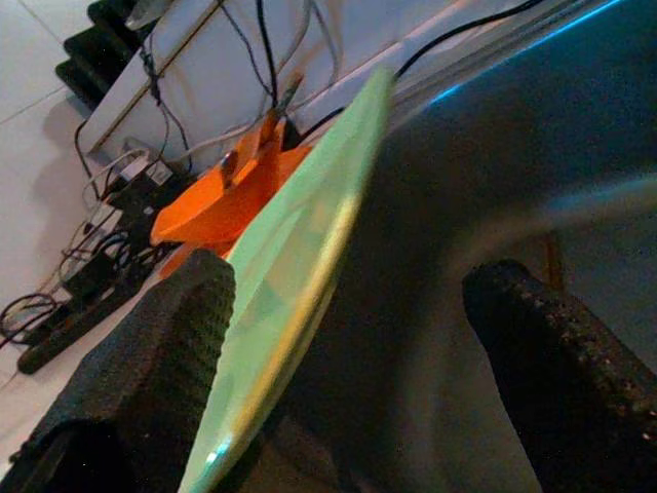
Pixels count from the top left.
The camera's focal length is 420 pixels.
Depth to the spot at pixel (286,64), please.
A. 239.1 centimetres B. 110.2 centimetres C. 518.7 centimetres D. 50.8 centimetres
D. 50.8 centimetres
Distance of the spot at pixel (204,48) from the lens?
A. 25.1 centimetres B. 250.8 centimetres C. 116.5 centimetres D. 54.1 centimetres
D. 54.1 centimetres
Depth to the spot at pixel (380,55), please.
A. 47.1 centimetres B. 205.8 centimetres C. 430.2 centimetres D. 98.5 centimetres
A. 47.1 centimetres
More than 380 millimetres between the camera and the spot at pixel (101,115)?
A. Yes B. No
A. Yes
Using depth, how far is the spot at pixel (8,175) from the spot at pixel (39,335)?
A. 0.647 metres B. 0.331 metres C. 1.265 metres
B. 0.331 metres
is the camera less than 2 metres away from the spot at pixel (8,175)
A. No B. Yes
B. Yes
